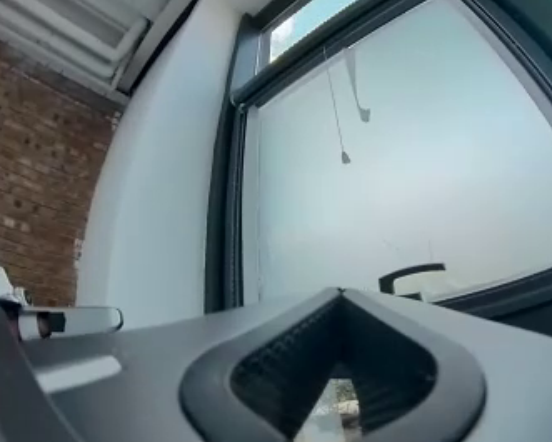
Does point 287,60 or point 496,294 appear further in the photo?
point 287,60

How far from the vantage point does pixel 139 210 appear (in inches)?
24.02

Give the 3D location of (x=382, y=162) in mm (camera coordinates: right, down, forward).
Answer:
(219, -117, 476)

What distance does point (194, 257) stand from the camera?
2.261 feet

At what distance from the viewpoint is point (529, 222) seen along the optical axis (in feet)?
0.860

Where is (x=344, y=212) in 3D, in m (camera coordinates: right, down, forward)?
(0.145, -0.015, 0.530)

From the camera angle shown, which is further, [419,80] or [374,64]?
[374,64]

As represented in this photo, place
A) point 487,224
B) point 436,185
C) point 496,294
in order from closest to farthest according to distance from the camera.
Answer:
point 496,294, point 487,224, point 436,185

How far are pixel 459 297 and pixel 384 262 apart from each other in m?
0.154

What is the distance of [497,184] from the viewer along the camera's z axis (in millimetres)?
304

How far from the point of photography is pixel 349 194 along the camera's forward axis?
1.728 ft

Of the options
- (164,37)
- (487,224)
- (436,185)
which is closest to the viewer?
(487,224)

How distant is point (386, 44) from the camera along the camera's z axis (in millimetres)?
514

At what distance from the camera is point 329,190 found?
0.571m

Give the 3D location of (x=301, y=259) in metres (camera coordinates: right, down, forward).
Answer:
(0.057, 0.091, 0.601)

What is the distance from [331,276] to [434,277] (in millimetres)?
215

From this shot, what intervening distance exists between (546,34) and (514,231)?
1.060 feet

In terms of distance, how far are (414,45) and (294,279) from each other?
64.8 centimetres

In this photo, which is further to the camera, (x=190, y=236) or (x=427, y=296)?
(x=190, y=236)

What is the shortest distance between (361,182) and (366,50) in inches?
15.75

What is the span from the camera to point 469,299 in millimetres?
281

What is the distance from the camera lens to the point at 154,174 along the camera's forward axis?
0.656 metres

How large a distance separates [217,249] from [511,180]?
0.682 m
